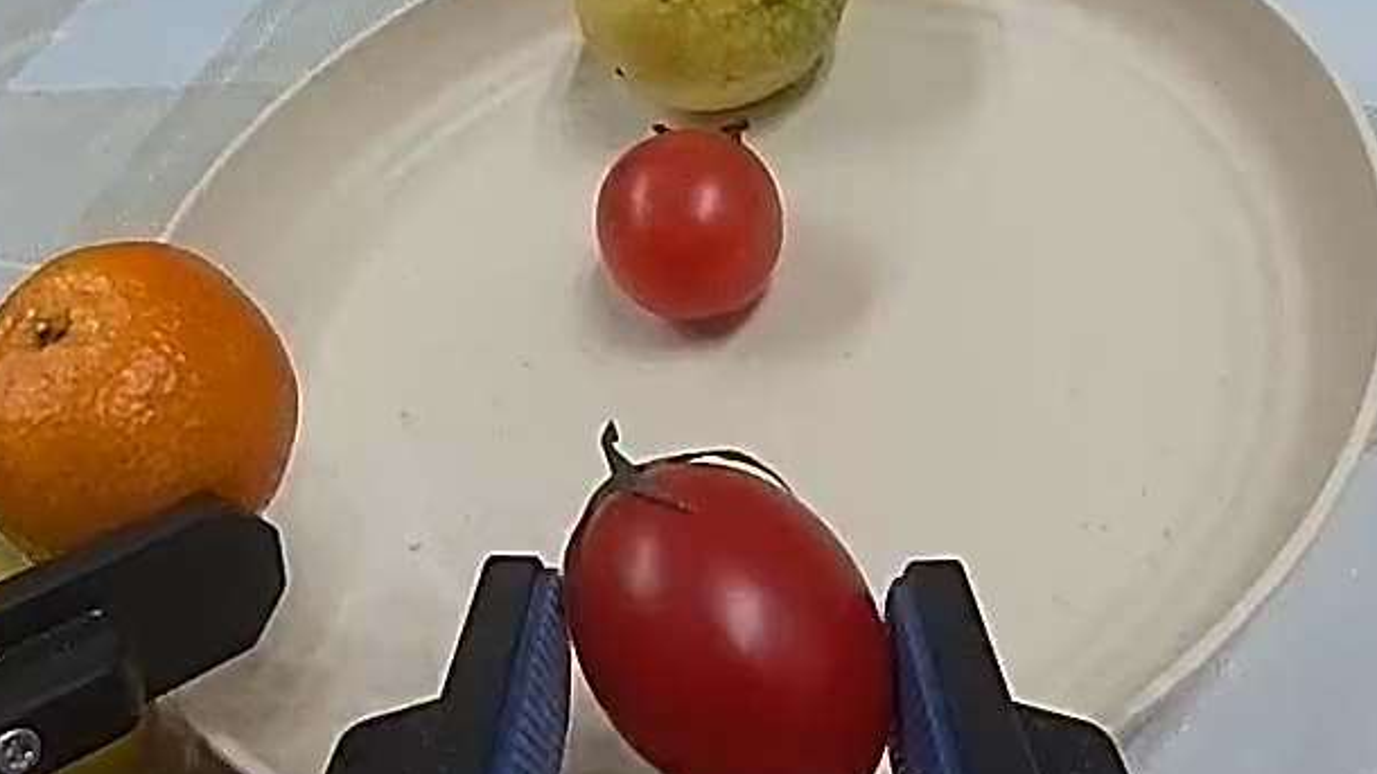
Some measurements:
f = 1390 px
Does moving the round tomato @ (723, 628) rightward, as the camera sees it, eat into the gap between it and the small orange @ (120, 384)? no
If you ran a tape measure from the lens to each object, which of the round tomato @ (723, 628) or the small red tomato @ (685, 222) would give the smaller reading? the round tomato
A point one quarter of the way from the small orange @ (120, 384) toward the small red tomato @ (685, 222) lies on which side of the small orange @ (120, 384), right or left? right
Which of the round tomato @ (723, 628) or the small red tomato @ (685, 222) leaves more empty space between itself and the bottom of the image? the small red tomato
Would the lens need a shorter focus distance for the small orange @ (120, 384) than for the small red tomato @ (685, 222)? yes
